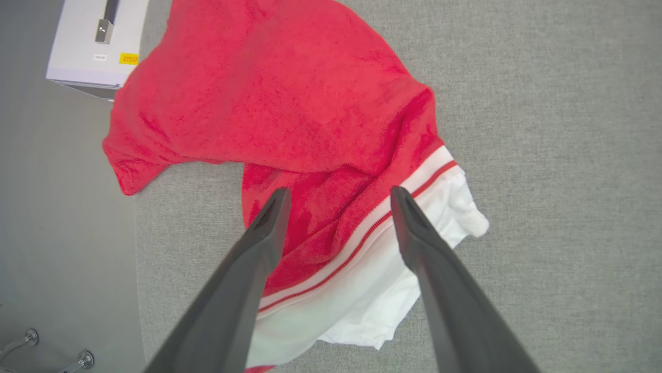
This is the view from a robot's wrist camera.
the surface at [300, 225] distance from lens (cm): 14
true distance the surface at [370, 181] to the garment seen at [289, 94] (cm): 7
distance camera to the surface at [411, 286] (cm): 17
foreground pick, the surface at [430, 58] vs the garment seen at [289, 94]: garment seen at [289, 94]
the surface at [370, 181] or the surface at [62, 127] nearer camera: surface at [370, 181]
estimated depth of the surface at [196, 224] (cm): 20
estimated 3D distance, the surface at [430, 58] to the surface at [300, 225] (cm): 14
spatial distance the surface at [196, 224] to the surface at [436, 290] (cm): 19
